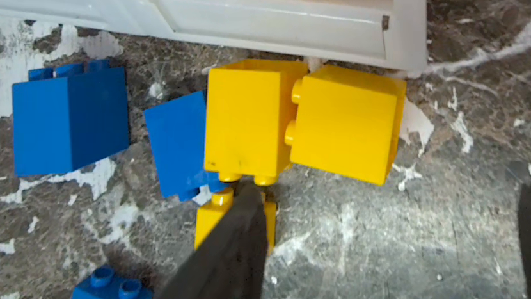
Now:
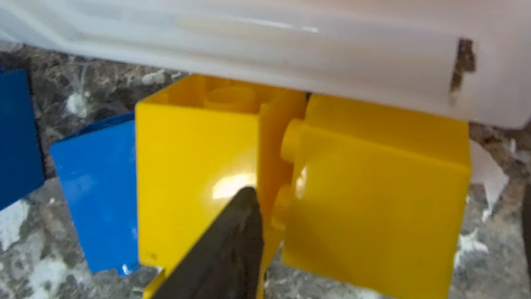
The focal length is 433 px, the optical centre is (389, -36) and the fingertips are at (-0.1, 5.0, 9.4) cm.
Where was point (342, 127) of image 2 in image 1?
[326, 78]
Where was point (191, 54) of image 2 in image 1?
[243, 37]
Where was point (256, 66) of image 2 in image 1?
[279, 42]
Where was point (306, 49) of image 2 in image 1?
[307, 29]
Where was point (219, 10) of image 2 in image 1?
[262, 6]
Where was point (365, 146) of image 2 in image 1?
[339, 87]
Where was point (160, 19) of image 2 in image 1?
[228, 16]
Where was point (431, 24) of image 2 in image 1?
[370, 9]
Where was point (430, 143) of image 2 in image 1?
[375, 86]
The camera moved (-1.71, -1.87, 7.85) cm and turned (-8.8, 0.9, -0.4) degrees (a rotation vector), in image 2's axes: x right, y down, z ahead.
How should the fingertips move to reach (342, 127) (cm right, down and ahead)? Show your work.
Match in image 1: (326, 78)
Lens distortion: small
Without the rotation = (326, 78) rotated by (8.8, -0.9, 0.4) degrees = (320, 9)
Parallax in y = 9 - 127 = -118 px
Pixels from centre = 9 - (-36) = 45 px
Depth = (focal length * move down - pixels from centre * move ahead) / parallax = (433 * (-1.87) - 45 * 7.85) / (-118) = (-809.71 - 353.25) / (-118) = -1162.96 / (-118) = 9.9 cm
Right of the camera ≈ -1.1 cm
Down from the camera ≈ 3.5 cm
From the fingertips = (right, down, depth) - fingertips = (-1.1, 3.5, 9.9) - (-0.1, 5.0, 9.4) = (-1.0, -1.5, 0.5) cm
Between the fingers? maybe
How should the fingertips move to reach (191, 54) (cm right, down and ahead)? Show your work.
Match in image 1: (243, 37)
Lens distortion: small
Without the rotation = (243, 37) rotated by (8.8, -0.9, 0.4) degrees = (237, -31)
Parallax in y = -31 - 54 = -85 px
Pixels from centre = -31 - (-36) = 5 px
Depth = (focal length * move down - pixels from centre * move ahead) / parallax = (433 * (-1.87) - 5 * 7.85) / (-85) = (-809.71 - 39.25) / (-85) = -848.96 / (-85) = 10.0 cm
Right of the camera = (x - centre x) * depth / focal length = (191 - 389) * 10.0 / 433 = -4.6 cm
Down from the camera = (y - centre y) * depth / focal length = (54 - (-36)) * 10.0 / 433 = 2.1 cm
From the fingertips = (right, down, depth) - fingertips = (-4.6, 2.1, 10.0) - (-0.1, 5.0, 9.4) = (-4.5, -2.9, 0.6) cm
Between the fingers? no
